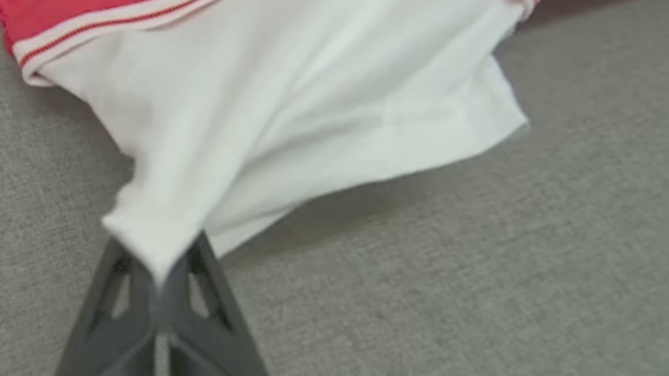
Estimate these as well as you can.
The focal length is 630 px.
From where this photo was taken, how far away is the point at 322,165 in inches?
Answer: 5.6 inches
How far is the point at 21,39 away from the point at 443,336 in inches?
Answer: 5.6 inches
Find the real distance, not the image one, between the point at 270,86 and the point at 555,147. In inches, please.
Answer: 5.1 inches
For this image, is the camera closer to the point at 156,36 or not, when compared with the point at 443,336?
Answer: yep
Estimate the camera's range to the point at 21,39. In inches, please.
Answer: 6.4 inches
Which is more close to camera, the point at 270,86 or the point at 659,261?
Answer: the point at 270,86
